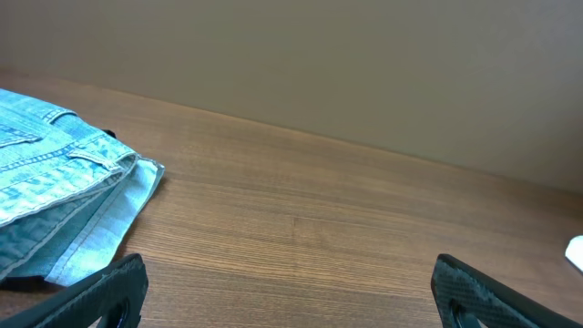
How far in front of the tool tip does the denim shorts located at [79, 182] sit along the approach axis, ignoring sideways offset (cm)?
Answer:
14.6 centimeters
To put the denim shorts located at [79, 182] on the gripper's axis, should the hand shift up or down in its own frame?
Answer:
Down
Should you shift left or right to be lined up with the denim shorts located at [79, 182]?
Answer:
Left
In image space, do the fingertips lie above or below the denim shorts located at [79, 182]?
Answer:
Below
